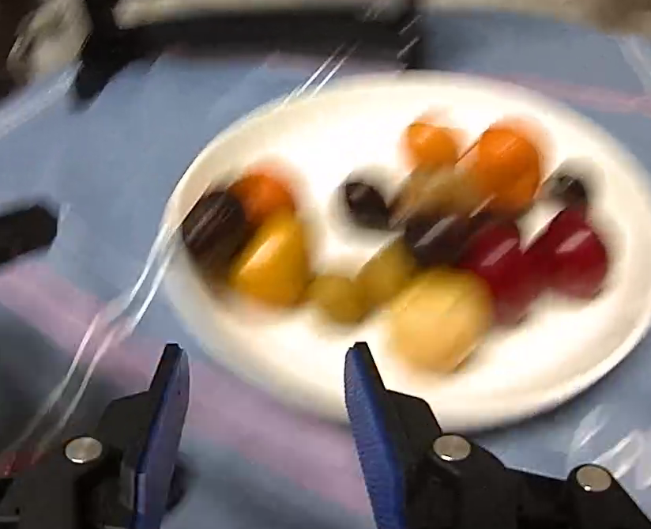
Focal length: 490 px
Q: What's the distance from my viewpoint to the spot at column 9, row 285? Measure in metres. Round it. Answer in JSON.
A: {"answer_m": 0.25}
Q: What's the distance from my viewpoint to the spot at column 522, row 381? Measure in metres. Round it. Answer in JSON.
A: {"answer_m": 0.18}
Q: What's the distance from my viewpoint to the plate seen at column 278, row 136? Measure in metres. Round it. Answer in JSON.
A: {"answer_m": 0.30}
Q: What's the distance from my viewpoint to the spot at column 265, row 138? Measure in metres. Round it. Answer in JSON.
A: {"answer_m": 0.30}
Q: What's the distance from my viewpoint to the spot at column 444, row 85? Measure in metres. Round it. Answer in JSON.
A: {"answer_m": 0.31}
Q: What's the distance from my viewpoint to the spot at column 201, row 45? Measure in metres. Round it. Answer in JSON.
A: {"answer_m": 0.44}
